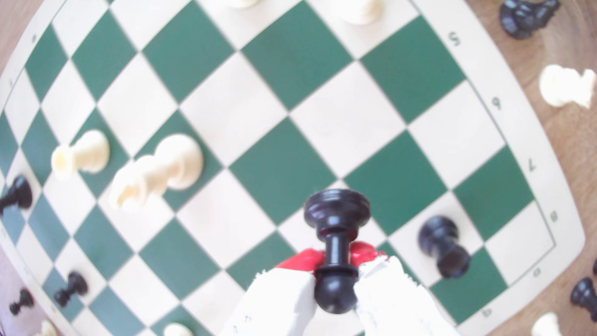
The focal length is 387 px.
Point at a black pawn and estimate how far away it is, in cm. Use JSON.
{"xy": [336, 226], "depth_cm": 10.2}
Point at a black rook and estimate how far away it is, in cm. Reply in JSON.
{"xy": [444, 246], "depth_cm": 15.2}
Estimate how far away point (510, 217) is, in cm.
17.4
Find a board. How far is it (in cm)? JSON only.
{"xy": [290, 58], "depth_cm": 16.1}
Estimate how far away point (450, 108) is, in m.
0.163
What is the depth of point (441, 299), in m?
0.186
